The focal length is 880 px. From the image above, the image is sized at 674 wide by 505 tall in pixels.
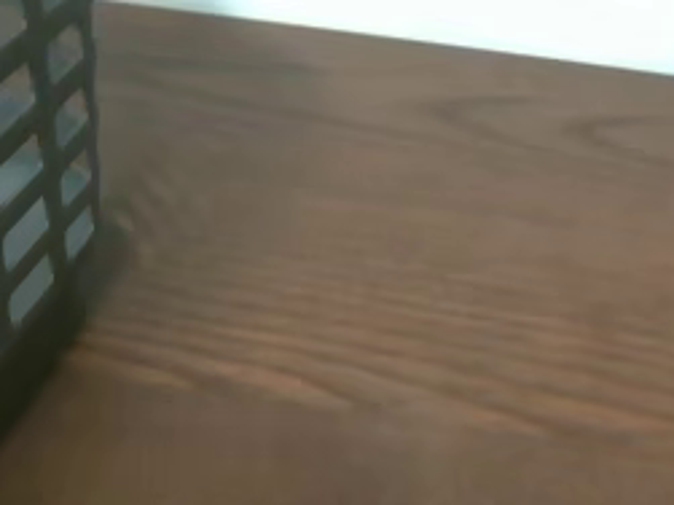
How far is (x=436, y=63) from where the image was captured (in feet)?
1.904

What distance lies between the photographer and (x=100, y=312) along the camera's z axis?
1.220 feet

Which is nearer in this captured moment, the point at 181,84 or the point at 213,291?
the point at 213,291

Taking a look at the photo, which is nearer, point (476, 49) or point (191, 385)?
point (191, 385)

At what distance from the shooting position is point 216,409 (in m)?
0.327

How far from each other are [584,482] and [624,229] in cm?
17.0

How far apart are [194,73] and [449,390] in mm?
302

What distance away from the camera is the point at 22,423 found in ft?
1.057

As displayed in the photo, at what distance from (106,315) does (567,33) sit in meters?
0.373

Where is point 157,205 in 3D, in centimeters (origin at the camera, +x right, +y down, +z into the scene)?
(-8.3, -2.2, 43.5)

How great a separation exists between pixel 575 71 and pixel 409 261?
0.841 ft

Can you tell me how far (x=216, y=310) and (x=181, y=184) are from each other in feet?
0.330

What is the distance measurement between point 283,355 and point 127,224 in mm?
116

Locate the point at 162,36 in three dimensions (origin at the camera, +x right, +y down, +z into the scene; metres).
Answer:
(-0.110, -0.140, 0.599)

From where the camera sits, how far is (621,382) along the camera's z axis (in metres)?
0.338

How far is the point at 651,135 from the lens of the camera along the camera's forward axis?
0.509 m

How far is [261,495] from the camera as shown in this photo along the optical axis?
11.61 inches

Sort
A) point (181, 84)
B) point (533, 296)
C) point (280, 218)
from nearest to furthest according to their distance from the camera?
point (533, 296) → point (280, 218) → point (181, 84)

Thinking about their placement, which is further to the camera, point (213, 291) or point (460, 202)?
point (460, 202)

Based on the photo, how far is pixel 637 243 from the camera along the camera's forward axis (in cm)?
41.6

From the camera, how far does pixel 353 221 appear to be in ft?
1.401

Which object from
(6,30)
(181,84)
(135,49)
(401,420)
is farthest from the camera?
(135,49)

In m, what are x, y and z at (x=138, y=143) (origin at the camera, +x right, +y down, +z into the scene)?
(-0.102, -0.057, 0.483)
